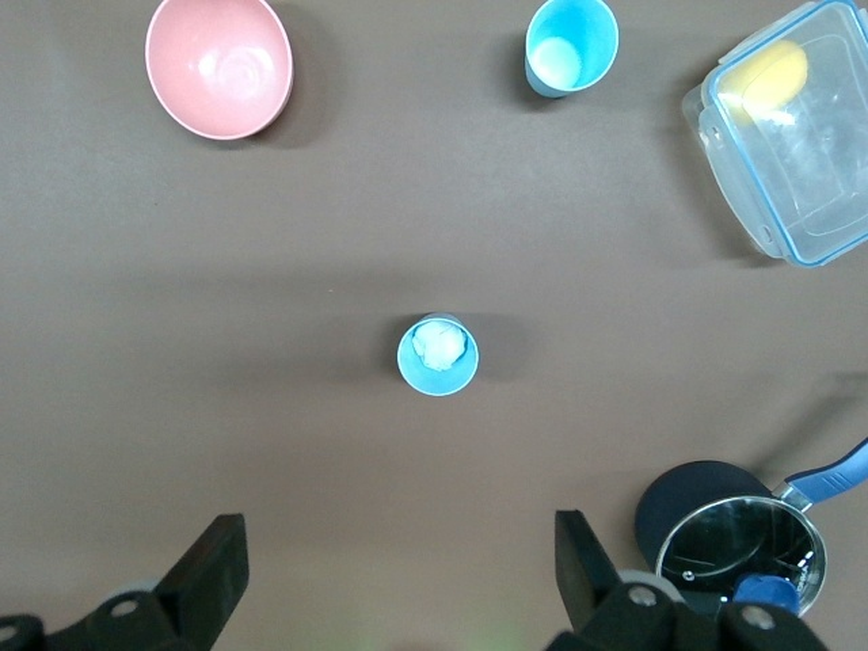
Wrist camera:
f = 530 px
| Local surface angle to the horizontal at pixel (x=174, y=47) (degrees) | 50 |
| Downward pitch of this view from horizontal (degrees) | 77 |
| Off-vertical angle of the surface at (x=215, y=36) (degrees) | 60 |
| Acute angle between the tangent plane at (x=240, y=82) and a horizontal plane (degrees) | 3 |
